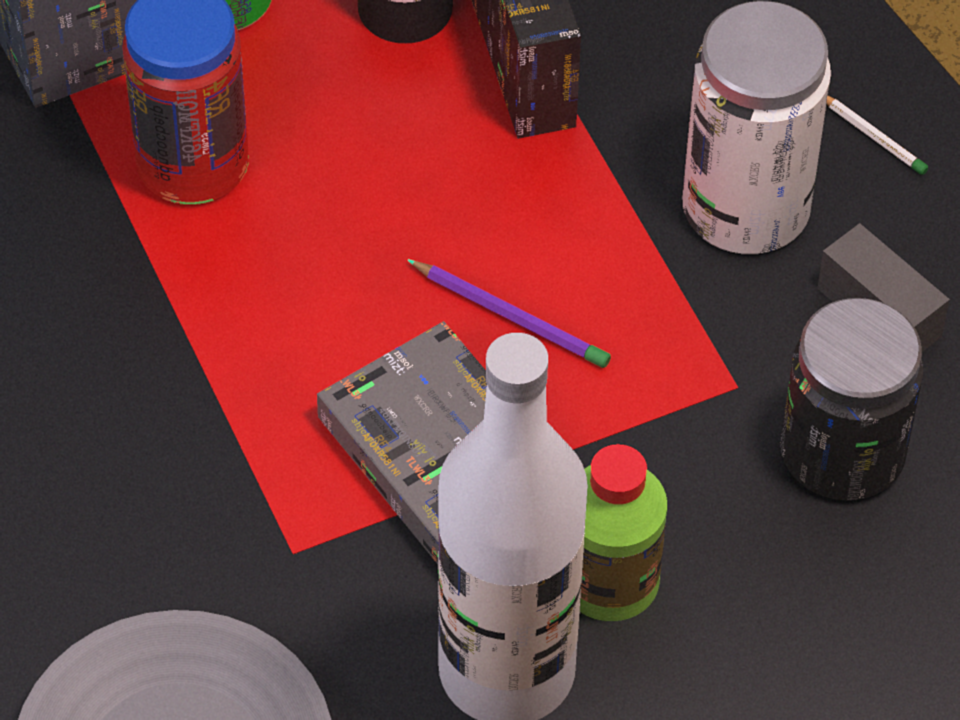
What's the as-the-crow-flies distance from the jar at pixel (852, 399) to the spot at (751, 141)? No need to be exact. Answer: approximately 0.2m
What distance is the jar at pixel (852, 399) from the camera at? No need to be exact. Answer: approximately 1.9m
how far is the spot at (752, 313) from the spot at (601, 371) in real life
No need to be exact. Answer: approximately 0.1m
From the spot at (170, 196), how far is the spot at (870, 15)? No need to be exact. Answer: approximately 0.5m
